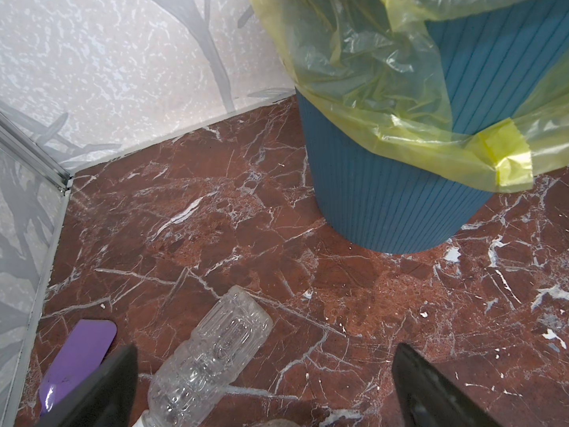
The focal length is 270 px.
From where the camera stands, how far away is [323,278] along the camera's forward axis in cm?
33.0

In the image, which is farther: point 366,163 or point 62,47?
point 62,47

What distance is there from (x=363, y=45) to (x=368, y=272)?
0.818 feet

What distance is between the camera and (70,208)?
450 millimetres

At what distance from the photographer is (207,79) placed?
1.612 feet

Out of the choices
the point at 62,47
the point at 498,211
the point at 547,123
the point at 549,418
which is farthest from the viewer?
the point at 62,47

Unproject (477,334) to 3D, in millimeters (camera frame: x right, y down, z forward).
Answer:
(190, 112, 282)

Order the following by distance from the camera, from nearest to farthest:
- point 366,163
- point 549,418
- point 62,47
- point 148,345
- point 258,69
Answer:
point 366,163 → point 549,418 → point 148,345 → point 62,47 → point 258,69

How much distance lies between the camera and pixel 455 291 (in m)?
0.30

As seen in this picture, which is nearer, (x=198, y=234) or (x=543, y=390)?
(x=543, y=390)

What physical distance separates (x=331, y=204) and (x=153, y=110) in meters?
0.41

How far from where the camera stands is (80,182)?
1.582 ft

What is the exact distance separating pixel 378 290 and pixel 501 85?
0.740 ft

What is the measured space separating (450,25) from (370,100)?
0.05m

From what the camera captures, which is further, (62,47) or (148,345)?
(62,47)

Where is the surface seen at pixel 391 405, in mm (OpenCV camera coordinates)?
(99, 168, 260)

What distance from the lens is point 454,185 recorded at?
21.5 centimetres

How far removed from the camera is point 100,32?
386mm

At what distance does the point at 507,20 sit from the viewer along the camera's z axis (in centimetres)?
11.5

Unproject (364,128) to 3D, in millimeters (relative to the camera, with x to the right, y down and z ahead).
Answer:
(50, -50, 173)

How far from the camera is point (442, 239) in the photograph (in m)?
0.32

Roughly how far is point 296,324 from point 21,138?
0.56m

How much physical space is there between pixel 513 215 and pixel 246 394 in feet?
1.19
